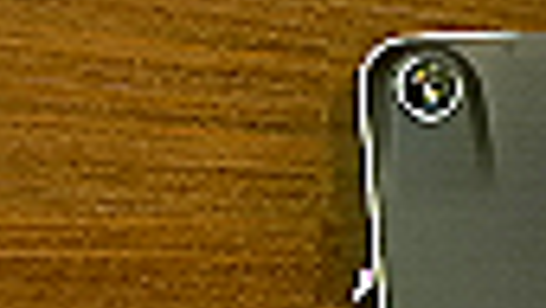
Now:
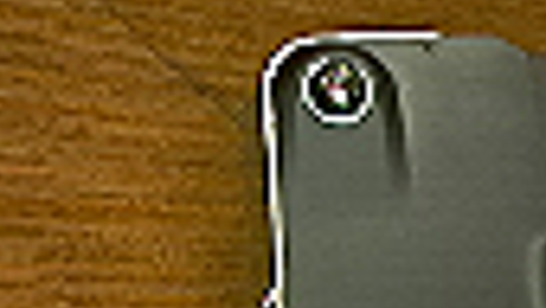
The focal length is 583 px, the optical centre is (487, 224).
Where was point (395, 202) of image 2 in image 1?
[482, 192]
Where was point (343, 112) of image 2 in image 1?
[433, 106]
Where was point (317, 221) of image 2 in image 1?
[411, 210]
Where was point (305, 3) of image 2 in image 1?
[378, 7]
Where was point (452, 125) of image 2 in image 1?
[535, 119]
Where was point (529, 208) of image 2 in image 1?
out of view
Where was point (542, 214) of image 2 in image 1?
out of view
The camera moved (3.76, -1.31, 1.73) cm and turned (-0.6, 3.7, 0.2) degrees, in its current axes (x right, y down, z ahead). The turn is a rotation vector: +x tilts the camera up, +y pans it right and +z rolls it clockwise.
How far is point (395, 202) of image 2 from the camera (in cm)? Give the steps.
Match in image 1: (482, 192)
Lens distortion: small
Without the rotation = (482, 192) rotated by (0.6, -3.7, -0.2) degrees = (444, 186)
Disparity in x = 444 - 395 = 49 px
Pixels from centre = 444 - 487 = -43 px
Depth = (focal length · move right - pixels from centre · move ahead) / disparity = (583 · 3.76 - (-43) · 1.73) / 49 = (2192.08 - (-74.39)) / 49 = 2266.47 / 49 = 46.3 cm
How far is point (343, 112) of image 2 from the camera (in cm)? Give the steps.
Match in image 1: (433, 106)
Lens distortion: small
Without the rotation = (433, 106) rotated by (0.6, -3.7, -0.2) degrees = (394, 99)
Disparity in x = 394 - 343 = 51 px
Pixels from centre = 394 - 487 = -93 px
Depth = (focal length · move right - pixels from centre · move ahead) / disparity = (583 · 3.76 - (-93) · 1.73) / 51 = (2192.08 - (-160.89)) / 51 = 2352.97 / 51 = 46.1 cm
